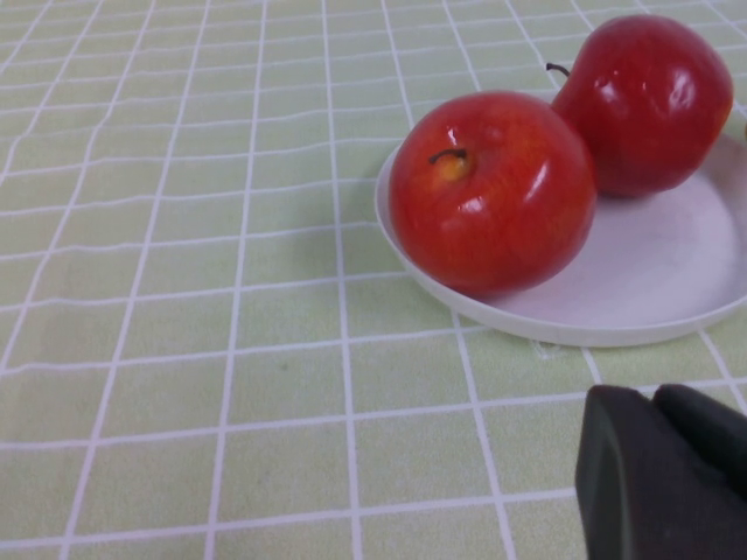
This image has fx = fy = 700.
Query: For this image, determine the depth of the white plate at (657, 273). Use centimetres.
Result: Around 31.5 cm.
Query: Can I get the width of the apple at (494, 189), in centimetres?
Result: My estimate is 8.1 cm.
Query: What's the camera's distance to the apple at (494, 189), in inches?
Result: The depth is 10.4 in.
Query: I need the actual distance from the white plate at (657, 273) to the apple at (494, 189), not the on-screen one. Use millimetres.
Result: About 102 mm apart.
